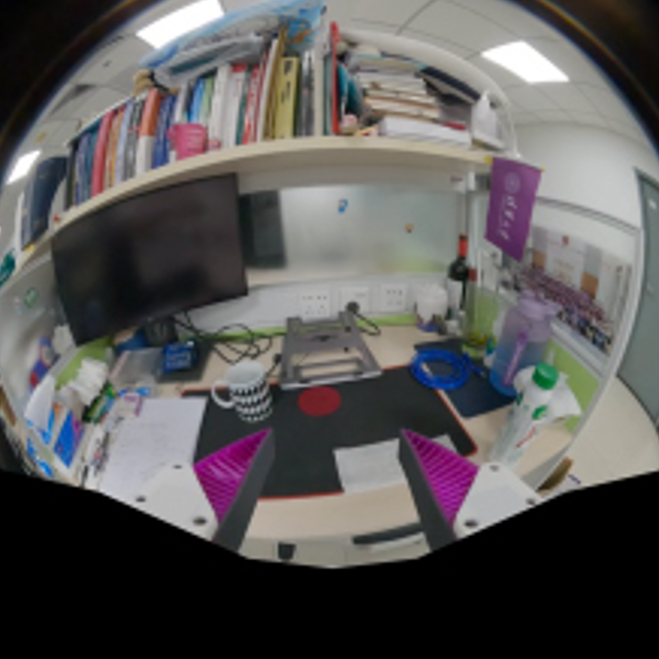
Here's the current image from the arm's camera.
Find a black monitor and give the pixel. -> (146, 258)
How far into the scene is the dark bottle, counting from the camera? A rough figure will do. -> 70 cm
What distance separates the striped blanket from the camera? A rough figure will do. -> The camera can't see the striped blanket from here.
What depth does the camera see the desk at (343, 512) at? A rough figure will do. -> 32 cm
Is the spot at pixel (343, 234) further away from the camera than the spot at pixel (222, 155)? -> yes
